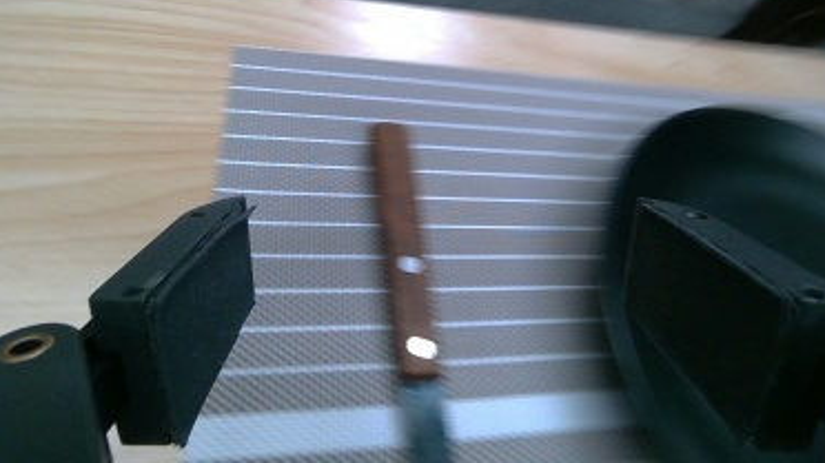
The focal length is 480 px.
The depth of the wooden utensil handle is sixteen centimetres.
